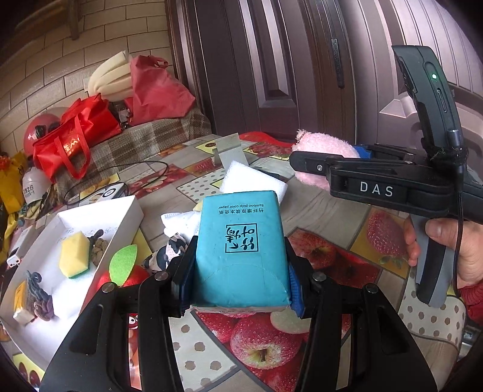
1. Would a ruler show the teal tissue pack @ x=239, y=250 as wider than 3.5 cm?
Yes.
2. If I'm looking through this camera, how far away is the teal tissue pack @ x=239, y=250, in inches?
Roughly 3.7 in from the viewpoint.
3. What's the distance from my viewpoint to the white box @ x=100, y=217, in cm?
The depth is 28.4 cm.
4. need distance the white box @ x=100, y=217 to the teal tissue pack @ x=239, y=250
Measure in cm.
Just about 32.8 cm.
